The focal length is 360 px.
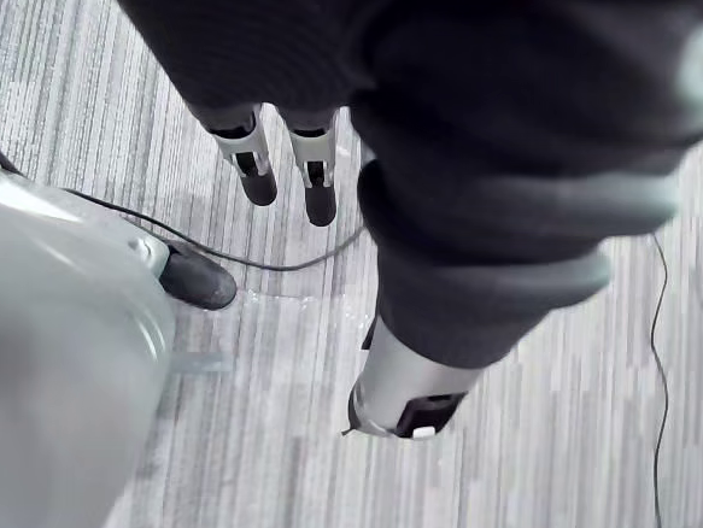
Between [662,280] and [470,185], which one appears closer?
[470,185]

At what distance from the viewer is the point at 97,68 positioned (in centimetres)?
54.8

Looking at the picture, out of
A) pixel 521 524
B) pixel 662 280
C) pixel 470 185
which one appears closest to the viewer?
pixel 470 185

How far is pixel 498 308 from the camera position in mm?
70

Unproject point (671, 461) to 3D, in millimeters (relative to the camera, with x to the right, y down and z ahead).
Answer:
(984, 607, 1089)

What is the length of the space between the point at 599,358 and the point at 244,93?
116.0cm

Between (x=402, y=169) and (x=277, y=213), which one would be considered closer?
(x=402, y=169)

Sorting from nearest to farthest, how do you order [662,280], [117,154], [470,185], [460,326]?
[470,185] < [460,326] < [117,154] < [662,280]

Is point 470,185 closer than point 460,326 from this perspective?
Yes

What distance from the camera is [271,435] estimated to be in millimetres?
627

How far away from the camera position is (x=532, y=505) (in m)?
0.846

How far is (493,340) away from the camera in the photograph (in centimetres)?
8.2

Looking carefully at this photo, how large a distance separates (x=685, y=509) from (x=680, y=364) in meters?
0.464

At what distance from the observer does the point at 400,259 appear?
0.072m

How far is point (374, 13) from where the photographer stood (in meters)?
0.052

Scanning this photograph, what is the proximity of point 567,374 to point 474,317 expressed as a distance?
1.025m

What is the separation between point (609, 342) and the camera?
0.988 m

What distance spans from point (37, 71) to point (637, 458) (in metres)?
1.572

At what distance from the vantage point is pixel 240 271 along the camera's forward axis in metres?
0.609

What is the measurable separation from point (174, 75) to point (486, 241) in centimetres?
7.9

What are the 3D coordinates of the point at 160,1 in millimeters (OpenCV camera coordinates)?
(-33, -45, 66)

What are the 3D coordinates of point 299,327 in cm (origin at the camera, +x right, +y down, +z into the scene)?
(-9.0, 11.2, 64.7)

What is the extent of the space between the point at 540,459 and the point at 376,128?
1.041 metres
